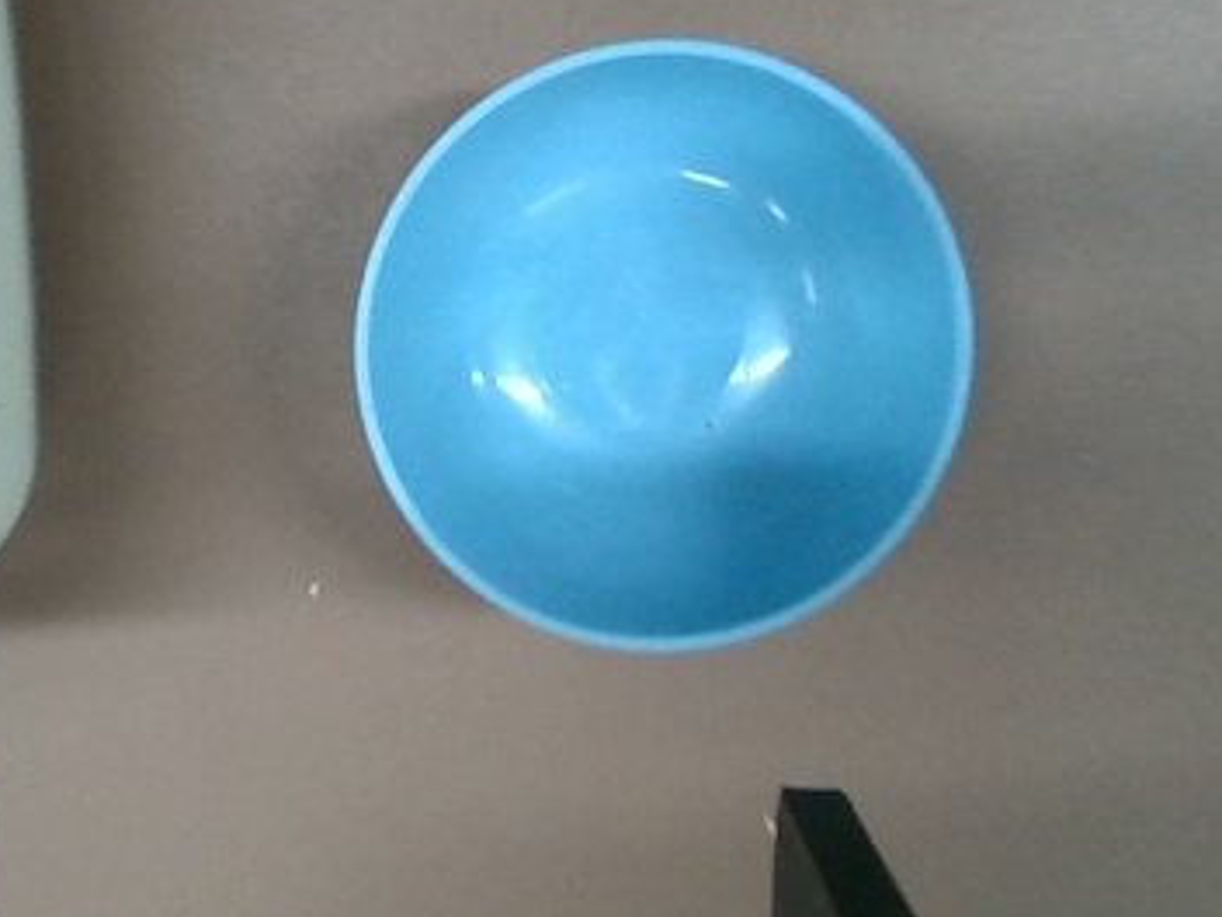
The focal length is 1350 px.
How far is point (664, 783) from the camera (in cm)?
36.1
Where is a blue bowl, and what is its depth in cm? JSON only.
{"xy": [664, 345], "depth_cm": 33.3}
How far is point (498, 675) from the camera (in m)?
0.358
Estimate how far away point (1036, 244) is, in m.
0.341
